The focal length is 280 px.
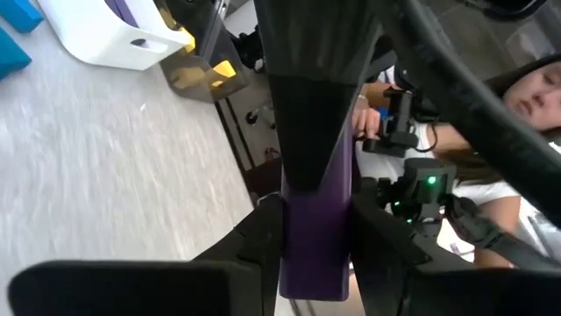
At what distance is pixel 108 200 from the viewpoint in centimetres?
27.6

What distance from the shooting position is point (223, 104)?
58.5cm

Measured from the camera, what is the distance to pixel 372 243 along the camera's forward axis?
7.6 cm

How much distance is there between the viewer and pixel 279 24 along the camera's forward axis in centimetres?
7.1

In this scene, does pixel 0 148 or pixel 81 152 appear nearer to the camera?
pixel 0 148

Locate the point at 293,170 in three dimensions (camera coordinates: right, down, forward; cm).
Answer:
(0.3, 0.3, 9.0)

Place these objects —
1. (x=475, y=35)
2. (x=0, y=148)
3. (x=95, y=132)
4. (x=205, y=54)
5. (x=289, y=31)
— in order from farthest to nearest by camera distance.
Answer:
(x=475, y=35)
(x=205, y=54)
(x=95, y=132)
(x=0, y=148)
(x=289, y=31)

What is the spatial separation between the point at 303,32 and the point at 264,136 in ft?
9.021

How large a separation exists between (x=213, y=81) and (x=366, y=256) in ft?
1.487

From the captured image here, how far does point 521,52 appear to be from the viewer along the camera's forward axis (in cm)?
300.2

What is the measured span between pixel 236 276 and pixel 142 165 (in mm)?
334

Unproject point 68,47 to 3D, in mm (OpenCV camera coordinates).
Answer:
(-234, -124, 307)

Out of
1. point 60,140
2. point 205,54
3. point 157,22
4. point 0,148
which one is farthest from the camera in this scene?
point 205,54

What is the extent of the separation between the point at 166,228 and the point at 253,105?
270.4cm

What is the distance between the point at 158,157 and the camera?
0.361 meters

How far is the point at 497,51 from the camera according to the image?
3.226 metres

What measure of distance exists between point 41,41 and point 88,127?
0.100m

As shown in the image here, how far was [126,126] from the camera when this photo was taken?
0.337m

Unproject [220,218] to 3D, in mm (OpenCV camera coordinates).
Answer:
(-92, 83, 416)

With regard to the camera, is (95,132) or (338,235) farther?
(95,132)

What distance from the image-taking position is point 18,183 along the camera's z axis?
21.9 centimetres

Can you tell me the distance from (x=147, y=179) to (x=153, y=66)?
204 millimetres

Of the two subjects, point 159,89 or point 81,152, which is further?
point 159,89
